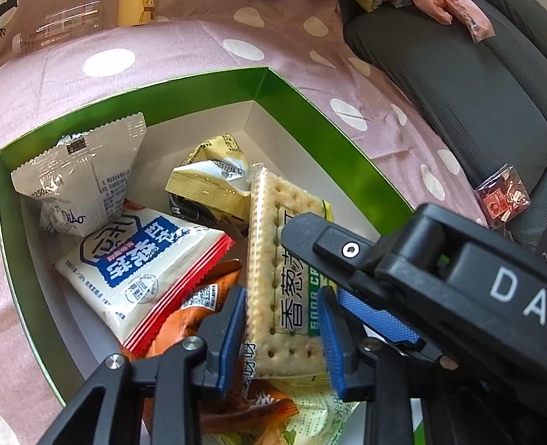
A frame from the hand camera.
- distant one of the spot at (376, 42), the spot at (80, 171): the spot at (376, 42)
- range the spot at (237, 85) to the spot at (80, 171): 0.13 meters
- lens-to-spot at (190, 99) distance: 0.16 meters
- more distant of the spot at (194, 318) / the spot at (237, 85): the spot at (237, 85)
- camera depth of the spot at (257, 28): 0.42 meters
